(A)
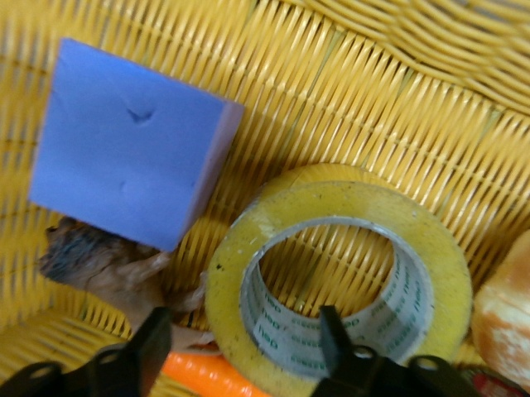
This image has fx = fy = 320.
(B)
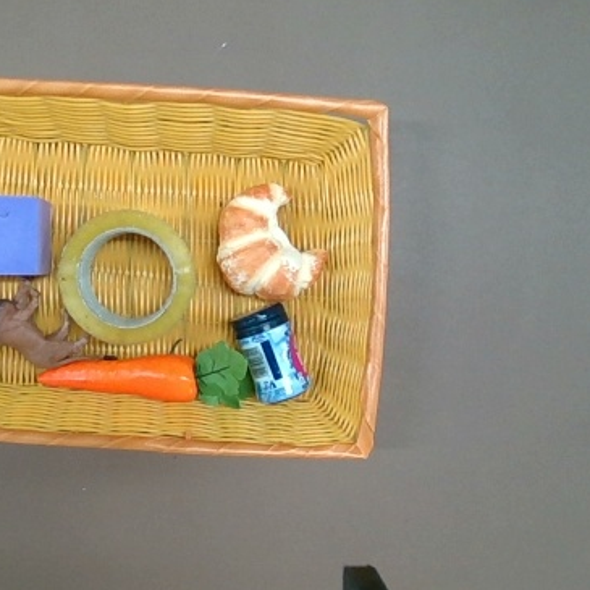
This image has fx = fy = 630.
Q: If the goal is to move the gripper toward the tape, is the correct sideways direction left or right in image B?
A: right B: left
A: B
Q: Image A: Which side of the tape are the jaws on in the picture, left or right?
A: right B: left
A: B
